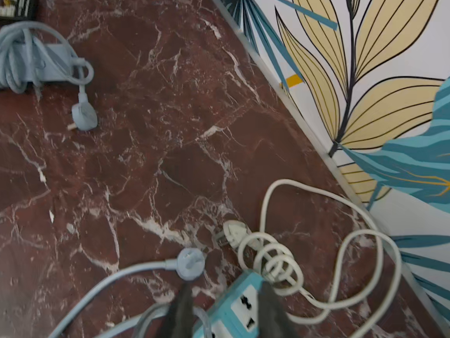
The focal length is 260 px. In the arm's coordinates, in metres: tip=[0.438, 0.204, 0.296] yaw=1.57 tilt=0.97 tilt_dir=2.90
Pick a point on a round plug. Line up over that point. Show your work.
Round plug: pixel (189, 262)
Spot straight below the gripper: (152, 289)
Gap right in the image: about 0.041 m
Gap up in the image: about 0.029 m
Image right, in the arm's axes = (cos(yaw), sin(yaw)) = (cos(1.57), sin(1.57)) = (0.001, 1.000)
Image up, in the arm's axes = (-sin(yaw), cos(yaw)) = (-1.000, 0.001)
Move = gap right * image right + gap up * image up = 0.041 * (0.001, 1.000) + 0.029 * (-1.000, 0.001) = (-0.029, 0.041) m
New position = tip + move = (0.438, 0.204) + (-0.029, 0.041) = (0.409, 0.245) m
Length of the move = sqrt((-0.029)^2 + 0.041^2) = 0.050 m
Lined up already (within 0.02 m)? 0.050 >= 0.02, so no
